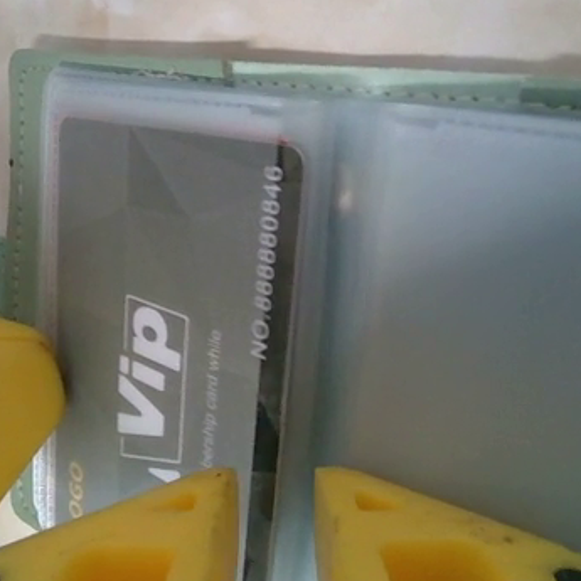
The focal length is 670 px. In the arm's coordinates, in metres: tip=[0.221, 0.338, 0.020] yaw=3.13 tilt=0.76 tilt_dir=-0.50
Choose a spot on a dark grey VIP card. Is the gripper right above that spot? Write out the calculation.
Dark grey VIP card: pixel (175, 224)
Spot straight below the gripper: (289, 494)
Gap right in the picture ~ -0.019 m
Gap up in the picture ~ 0.038 m
Picture right, in the arm's axes = (cos(yaw), sin(yaw)) = (cos(3.13), sin(3.13)) = (-1.000, 0.012)
Picture up, in the arm's axes = (-sin(yaw), cos(yaw)) = (-0.012, -1.000)
Move = gap right * picture right + gap up * picture up = -0.019 * (-1.000, 0.012) + 0.038 * (-0.012, -1.000) = (0.019, -0.038) m
Goal = tip + move = (0.221, 0.338) + (0.019, -0.038) = (0.240, 0.300) m
Length of the move = sqrt(0.019**2 + (-0.038)**2) = 0.042 m
Lined up (within 0.02 m)? 0.042 >= 0.02, so no
